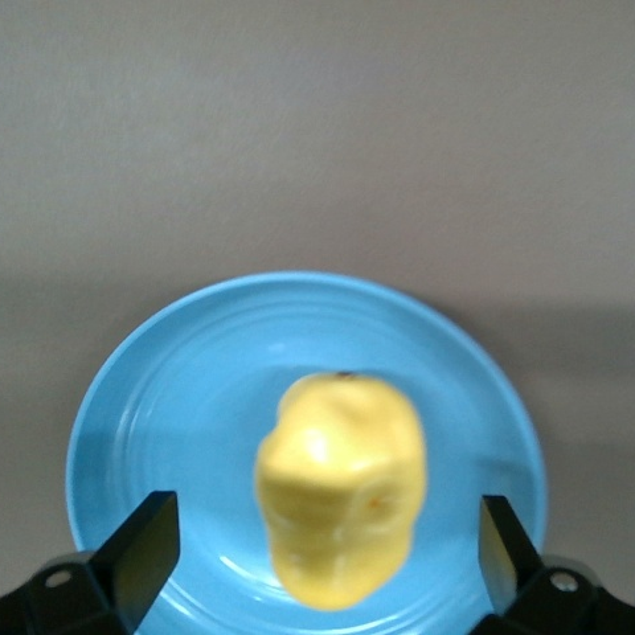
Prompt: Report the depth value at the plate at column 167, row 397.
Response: about 22.0 centimetres

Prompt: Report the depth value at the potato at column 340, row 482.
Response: about 17.4 centimetres

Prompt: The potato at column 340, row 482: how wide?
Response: about 6.2 centimetres

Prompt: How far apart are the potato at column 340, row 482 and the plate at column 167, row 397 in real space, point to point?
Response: about 9.2 centimetres

